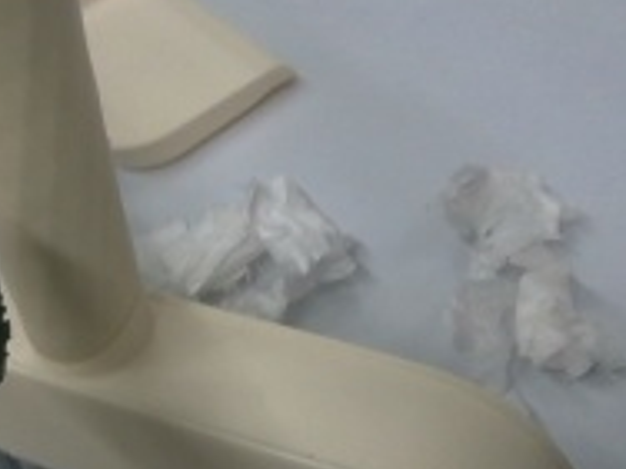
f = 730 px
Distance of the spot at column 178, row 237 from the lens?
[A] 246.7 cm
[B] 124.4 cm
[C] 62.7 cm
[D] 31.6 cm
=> [D] 31.6 cm
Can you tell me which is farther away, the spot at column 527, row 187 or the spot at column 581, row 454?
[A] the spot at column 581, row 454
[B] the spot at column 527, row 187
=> [B] the spot at column 527, row 187
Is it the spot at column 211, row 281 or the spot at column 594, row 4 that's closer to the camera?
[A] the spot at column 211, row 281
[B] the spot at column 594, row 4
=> [A] the spot at column 211, row 281
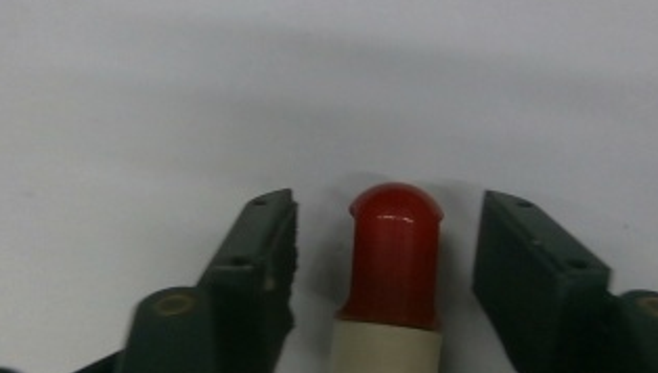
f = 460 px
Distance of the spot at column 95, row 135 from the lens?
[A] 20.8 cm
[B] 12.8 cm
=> [B] 12.8 cm
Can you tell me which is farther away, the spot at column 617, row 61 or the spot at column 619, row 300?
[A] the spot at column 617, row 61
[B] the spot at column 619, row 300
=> [A] the spot at column 617, row 61
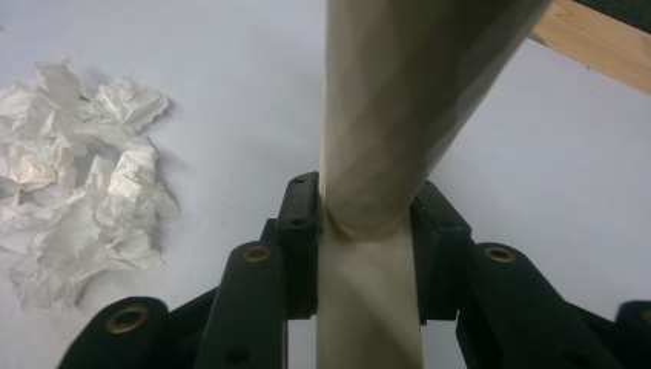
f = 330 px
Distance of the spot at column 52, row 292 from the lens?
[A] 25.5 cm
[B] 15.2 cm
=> [B] 15.2 cm
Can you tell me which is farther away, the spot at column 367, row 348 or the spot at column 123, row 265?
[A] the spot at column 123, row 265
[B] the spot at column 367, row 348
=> [A] the spot at column 123, row 265
